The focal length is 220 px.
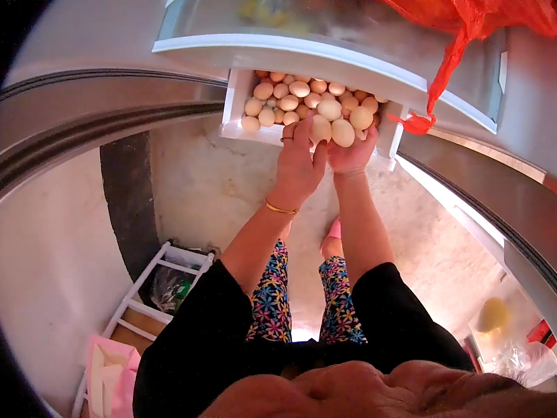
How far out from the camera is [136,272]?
751 mm

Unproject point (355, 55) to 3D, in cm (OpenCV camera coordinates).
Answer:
(6.0, -13.0, 13.8)

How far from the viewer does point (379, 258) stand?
1.061ft

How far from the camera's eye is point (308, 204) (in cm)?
88.9

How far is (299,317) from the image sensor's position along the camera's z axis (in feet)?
3.848

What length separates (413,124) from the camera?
21.1 cm

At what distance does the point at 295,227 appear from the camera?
3.148ft

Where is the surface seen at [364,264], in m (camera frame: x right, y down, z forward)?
(0.143, 0.094, 0.331)

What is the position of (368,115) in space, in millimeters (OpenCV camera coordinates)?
(220, -239, 469)

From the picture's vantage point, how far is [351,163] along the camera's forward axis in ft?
1.265

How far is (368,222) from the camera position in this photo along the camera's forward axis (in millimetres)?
344

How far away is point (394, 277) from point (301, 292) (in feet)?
2.825

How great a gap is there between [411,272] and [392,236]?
321mm

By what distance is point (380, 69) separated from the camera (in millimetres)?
140
